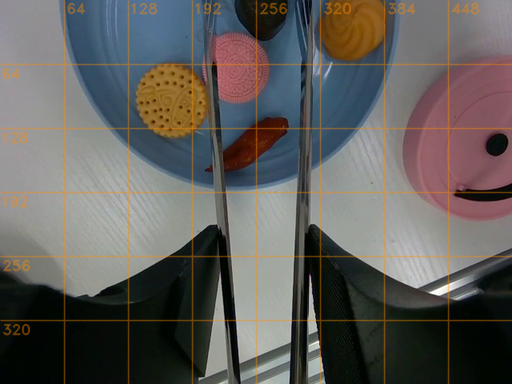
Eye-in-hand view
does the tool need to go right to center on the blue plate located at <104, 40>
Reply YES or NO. NO
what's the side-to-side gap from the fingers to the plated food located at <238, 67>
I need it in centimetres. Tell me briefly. Approximately 1.7cm left.
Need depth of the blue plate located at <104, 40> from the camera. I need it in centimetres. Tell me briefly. Close to 19.6cm.
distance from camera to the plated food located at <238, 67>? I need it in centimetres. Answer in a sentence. It's roughly 20.5cm from the lens.
